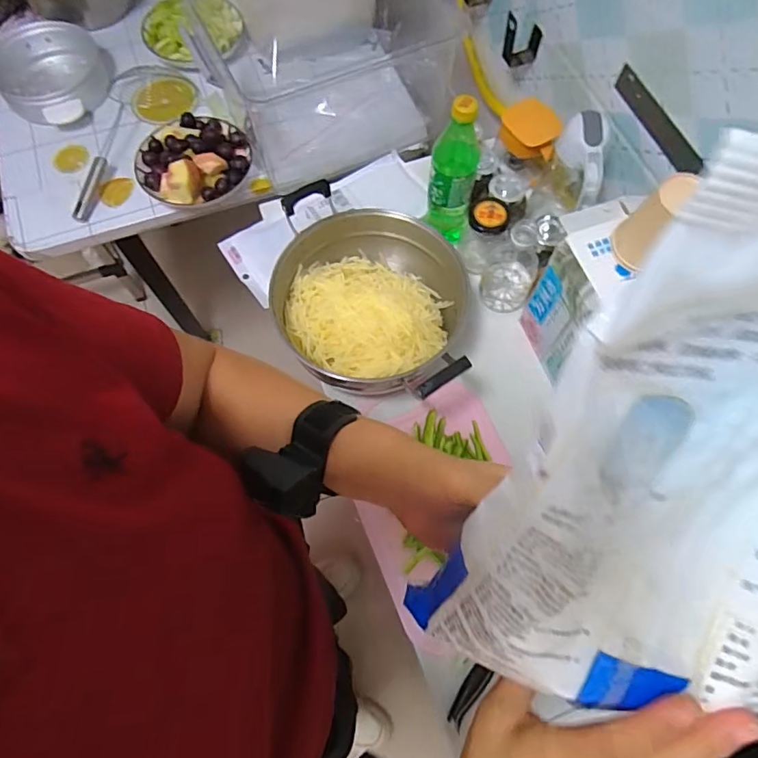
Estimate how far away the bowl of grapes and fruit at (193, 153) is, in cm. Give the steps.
Edges: (134, 159), (252, 159)
Physical size ~ 18.8 cm
Apparent size = 252 - 134 = 118 px
Focal length ~ 510 px
Distance = focal length * physical size / apparent size = 510 * 18.8 / 118 = 81.3 cm
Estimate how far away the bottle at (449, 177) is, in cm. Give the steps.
Edges: (468, 94), (440, 233)
Physical size ~ 19.1 cm
Apparent size = sqrt((468 - 440)**2 + (233 - 94)**2) = 142 px
Distance = focal length * physical size / apparent size = 510 * 19.1 / 142 = 68.6 cm
